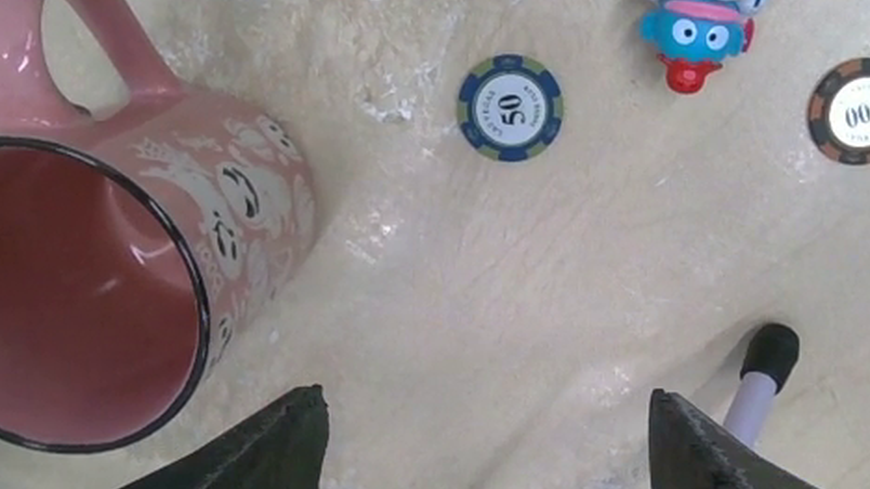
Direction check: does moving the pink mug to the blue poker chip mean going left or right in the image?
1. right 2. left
1.
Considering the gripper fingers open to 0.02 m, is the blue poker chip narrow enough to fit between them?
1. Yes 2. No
2.
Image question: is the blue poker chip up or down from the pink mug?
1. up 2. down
1.
